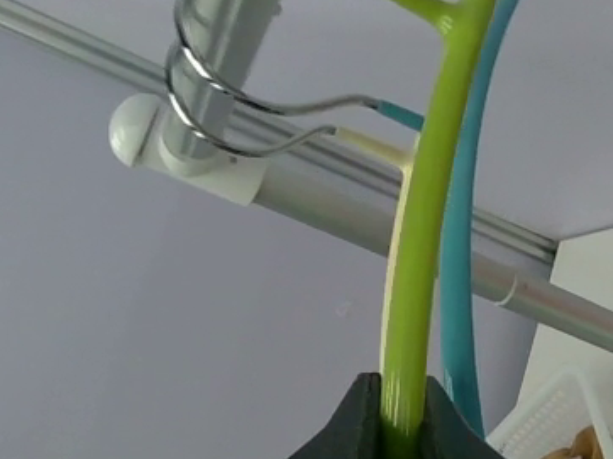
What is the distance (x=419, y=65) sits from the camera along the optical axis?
645 mm

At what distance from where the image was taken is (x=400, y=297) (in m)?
0.107

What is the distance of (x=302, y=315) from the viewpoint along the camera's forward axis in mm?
888

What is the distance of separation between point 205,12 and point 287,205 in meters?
0.142

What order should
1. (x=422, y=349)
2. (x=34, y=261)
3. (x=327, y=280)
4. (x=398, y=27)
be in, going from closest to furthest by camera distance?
(x=422, y=349) → (x=398, y=27) → (x=34, y=261) → (x=327, y=280)

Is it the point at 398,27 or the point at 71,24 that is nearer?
the point at 398,27

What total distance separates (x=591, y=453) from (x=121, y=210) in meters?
0.614

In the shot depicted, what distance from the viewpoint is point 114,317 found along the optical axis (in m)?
0.832

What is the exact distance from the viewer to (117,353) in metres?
0.826

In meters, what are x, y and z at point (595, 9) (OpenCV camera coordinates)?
(0.214, -0.164, 0.483)

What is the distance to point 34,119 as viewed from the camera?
0.852 m

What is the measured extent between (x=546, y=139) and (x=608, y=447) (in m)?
0.324

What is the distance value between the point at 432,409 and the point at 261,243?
2.568 ft

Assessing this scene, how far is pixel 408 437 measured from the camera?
101 mm

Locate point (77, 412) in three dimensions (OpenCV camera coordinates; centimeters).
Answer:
(-26.7, 21.6, 80.4)

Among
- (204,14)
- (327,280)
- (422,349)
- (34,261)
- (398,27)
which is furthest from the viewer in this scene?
(327,280)

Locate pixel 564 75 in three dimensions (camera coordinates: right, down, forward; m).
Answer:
(0.227, -0.136, 0.572)

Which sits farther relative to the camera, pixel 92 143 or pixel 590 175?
pixel 92 143

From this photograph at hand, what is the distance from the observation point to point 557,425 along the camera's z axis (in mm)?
685

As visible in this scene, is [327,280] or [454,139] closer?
[454,139]

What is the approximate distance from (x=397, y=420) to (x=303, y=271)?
2.616ft

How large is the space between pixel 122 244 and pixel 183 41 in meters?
0.703

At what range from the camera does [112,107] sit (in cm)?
87.5
